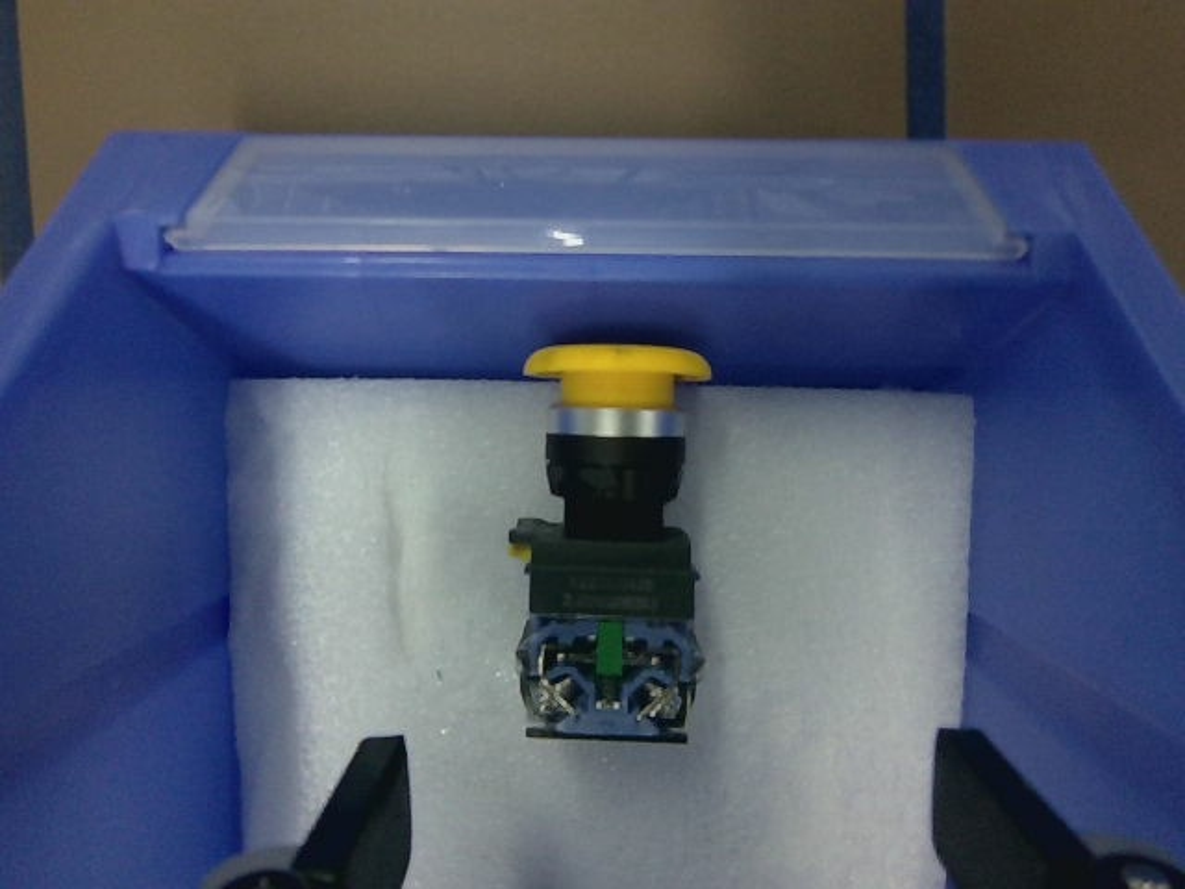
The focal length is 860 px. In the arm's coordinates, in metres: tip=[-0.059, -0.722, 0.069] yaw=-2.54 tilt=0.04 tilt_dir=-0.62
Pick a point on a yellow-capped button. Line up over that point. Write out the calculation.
Yellow-capped button: at (611, 558)
Going straight down, the gripper lands at: (656, 702)
Error right in the picture: about -0.009 m
Error up in the picture: about 0.031 m
Picture right, in the arm's axes = (cos(yaw), sin(yaw)) = (cos(-2.54), sin(-2.54)) = (-0.824, -0.566)
Picture up, in the arm's axes = (-sin(yaw), cos(yaw)) = (0.566, -0.824)
Move = error right * picture right + error up * picture up = -0.009 * (-0.824, -0.566) + 0.031 * (0.566, -0.824) = (0.025, -0.020) m
New position = tip + move = (-0.059, -0.722) + (0.025, -0.020) = (-0.034, -0.742) m
Distance to move = sqrt(0.025^2 + (-0.020)^2) = 0.032 m
Lined up to begin with (within 0.02 m)? 0.032 >= 0.02, so no
